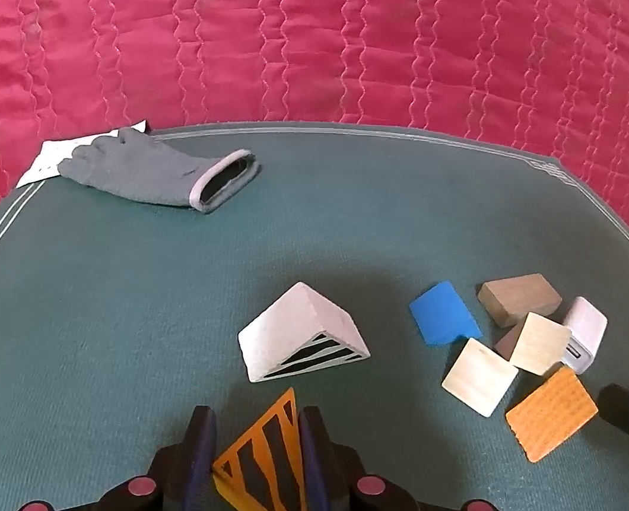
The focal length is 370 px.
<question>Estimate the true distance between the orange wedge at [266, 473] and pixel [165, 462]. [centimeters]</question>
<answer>Around 3.1 cm.</answer>
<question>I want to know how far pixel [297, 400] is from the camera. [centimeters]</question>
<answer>Around 14.8 cm.</answer>
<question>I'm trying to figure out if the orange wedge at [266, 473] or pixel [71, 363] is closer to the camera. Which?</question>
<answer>The orange wedge at [266, 473].</answer>
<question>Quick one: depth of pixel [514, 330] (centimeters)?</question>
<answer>Around 16.2 cm.</answer>
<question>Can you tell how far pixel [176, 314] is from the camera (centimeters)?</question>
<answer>Around 18.1 cm.</answer>
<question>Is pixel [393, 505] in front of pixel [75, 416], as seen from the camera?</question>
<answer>Yes.</answer>
